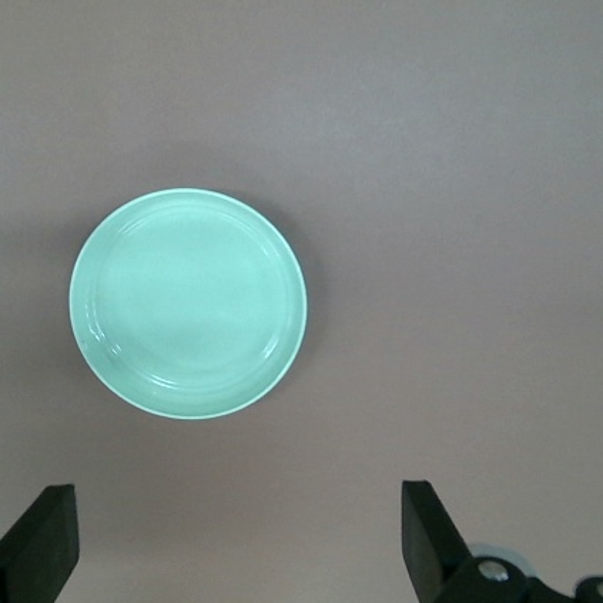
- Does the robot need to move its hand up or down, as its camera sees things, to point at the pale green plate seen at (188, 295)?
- up
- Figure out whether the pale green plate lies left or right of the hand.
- left
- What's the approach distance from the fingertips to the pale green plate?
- about 0.321 m
